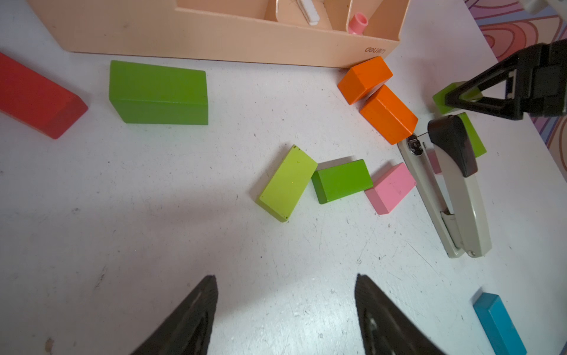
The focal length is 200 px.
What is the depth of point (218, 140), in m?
0.173
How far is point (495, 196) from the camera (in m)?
0.302
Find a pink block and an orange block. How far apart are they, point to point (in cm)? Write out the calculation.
Pink block: pixel (394, 185), depth ≈ 21.3 cm
Orange block: pixel (384, 111), depth ≈ 22.8 cm
Offset in the image plane ≈ 7.9 cm
Depth offset = 22.8 - 21.3 = 1.5 cm
Straight-line distance = √(offset in the image plane² + depth offset²) = √(7.9² + 1.5²) = 8.0 cm
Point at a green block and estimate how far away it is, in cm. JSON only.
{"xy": [154, 94], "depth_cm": 13.7}
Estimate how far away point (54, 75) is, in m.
0.144
